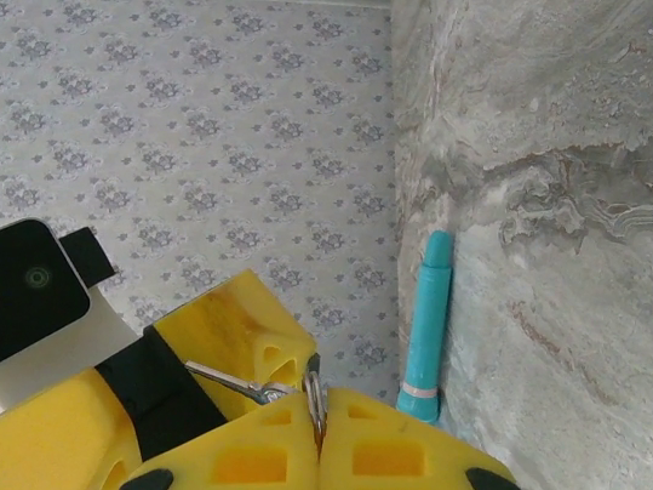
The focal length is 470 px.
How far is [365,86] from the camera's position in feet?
2.364

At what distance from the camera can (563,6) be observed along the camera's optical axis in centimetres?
30.9

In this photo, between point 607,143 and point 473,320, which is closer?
point 607,143

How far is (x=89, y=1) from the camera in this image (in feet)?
2.196

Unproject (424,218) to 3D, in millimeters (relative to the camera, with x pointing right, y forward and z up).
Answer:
(117, 571, 31)

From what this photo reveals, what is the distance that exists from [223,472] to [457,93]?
47.2 cm

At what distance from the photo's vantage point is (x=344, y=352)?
676mm

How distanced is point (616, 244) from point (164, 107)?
0.608m

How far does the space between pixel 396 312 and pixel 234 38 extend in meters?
0.475

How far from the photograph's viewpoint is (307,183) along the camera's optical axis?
2.286 ft

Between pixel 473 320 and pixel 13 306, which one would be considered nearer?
pixel 13 306

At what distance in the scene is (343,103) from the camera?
0.715 meters

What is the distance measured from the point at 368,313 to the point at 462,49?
37.2cm

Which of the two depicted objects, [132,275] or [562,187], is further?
[132,275]

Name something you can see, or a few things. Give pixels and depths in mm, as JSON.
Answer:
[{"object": "key", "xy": [311, 386], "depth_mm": 92}]

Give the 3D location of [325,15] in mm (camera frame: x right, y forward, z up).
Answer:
(-2, 727, 357)

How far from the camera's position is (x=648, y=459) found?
0.803 feet

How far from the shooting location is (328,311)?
2.230 ft
